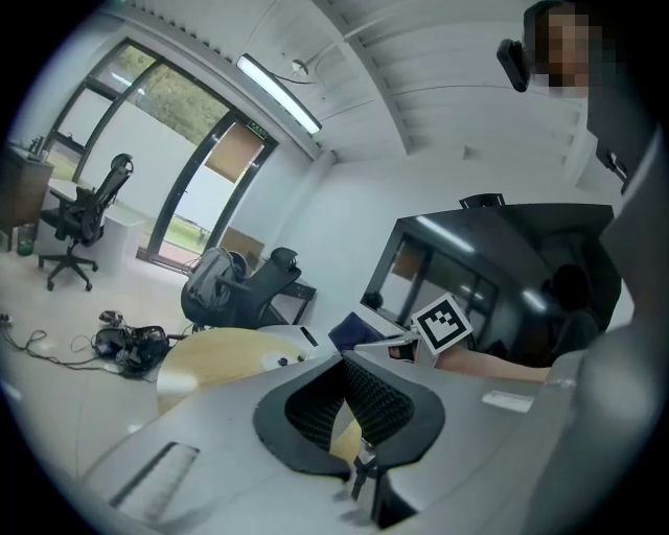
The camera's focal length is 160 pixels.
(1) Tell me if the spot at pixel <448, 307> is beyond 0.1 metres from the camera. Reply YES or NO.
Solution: YES
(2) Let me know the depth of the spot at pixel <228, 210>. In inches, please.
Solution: In camera coordinates, the spot at pixel <228, 210> has a depth of 82 inches.
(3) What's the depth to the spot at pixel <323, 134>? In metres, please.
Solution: Measured from the camera, the spot at pixel <323, 134> is 2.00 metres away.
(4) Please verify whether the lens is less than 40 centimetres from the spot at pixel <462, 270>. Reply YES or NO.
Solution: NO
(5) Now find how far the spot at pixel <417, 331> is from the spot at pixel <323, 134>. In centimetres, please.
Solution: Measured point to point, the spot at pixel <323, 134> and the spot at pixel <417, 331> are 284 centimetres apart.
